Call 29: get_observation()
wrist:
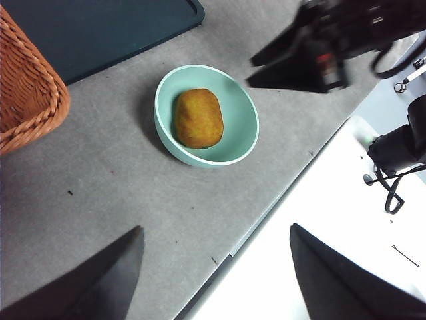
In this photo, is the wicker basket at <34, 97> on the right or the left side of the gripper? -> Left.
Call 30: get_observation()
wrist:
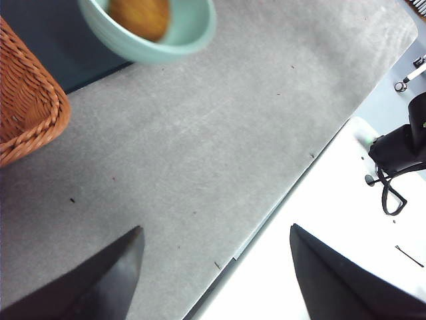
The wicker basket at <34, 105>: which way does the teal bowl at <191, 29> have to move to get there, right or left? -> Left.
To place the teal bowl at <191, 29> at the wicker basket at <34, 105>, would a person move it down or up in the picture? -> Down.
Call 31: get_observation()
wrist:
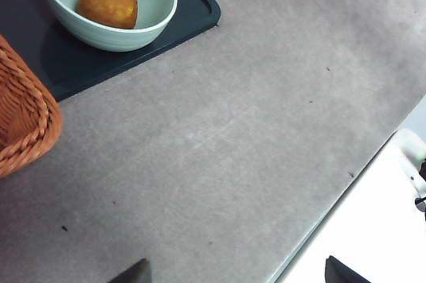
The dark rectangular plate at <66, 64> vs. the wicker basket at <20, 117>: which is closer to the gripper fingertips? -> The wicker basket.
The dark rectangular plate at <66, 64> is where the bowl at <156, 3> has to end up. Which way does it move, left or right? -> Left.
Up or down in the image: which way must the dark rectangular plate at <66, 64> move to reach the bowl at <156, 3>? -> Up.
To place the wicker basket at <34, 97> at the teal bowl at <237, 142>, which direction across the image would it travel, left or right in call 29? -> Right.
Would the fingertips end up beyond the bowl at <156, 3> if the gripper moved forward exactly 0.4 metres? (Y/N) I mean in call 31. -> Y.
